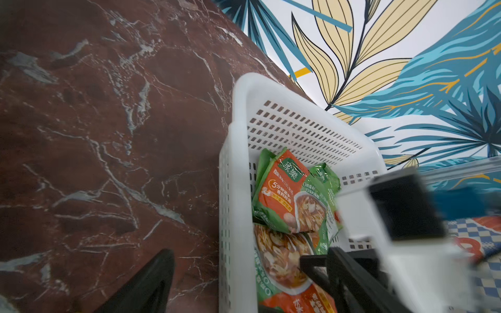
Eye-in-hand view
Prompt: The packet at [287, 291] within 30 centimeters of the fingers' ends? True or false?
Response: true

Prompt: Operator question: is the basket at [275, 121] to the gripper's left in this view? True or false?
Response: false

Prompt: As seen by the hand camera, should the hand move up or down to line up on the basket at [275, 121]?
Response: up

